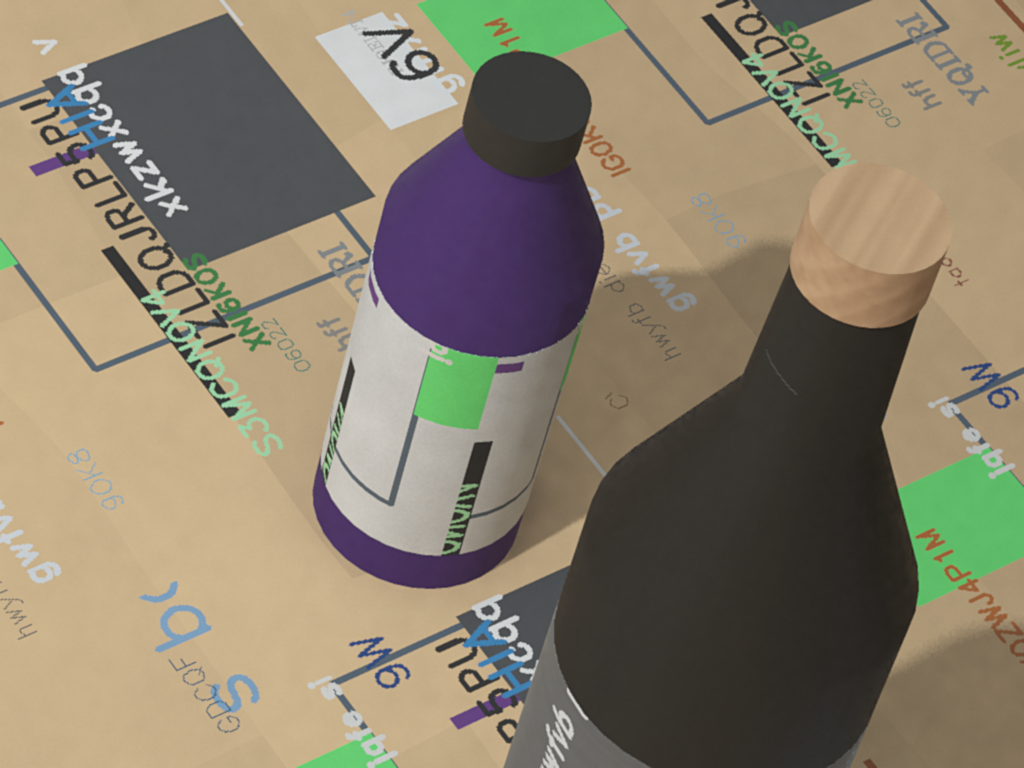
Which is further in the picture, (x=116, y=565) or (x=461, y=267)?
(x=116, y=565)

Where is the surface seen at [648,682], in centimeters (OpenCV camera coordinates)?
(3.0, 6.5, 103.4)

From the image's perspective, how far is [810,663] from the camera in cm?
102.4

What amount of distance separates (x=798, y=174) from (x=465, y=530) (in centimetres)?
19.8

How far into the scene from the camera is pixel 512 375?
3.925 feet

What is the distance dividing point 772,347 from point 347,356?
26.4 cm

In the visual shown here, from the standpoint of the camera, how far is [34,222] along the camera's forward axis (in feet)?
4.326

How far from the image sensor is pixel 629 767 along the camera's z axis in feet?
3.466

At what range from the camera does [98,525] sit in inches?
49.44

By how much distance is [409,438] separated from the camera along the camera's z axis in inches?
47.94

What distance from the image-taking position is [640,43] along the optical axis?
1.408 meters

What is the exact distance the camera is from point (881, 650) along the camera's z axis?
1.036 meters

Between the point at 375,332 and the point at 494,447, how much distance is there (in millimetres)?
45

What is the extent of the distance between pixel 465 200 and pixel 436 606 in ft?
0.461

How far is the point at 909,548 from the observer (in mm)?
1043

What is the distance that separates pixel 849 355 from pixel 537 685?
14.9 cm

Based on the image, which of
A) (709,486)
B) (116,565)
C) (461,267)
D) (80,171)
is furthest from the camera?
(80,171)

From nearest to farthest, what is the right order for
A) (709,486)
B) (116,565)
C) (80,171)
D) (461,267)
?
(709,486) → (461,267) → (116,565) → (80,171)

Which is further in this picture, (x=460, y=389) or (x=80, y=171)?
(x=80, y=171)

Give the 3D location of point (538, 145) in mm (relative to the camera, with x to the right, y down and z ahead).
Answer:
(6, -58, 1148)

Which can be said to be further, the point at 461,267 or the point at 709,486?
the point at 461,267

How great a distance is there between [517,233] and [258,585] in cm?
14.2

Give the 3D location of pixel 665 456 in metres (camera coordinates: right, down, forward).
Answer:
(0.033, 0.016, 1.027)
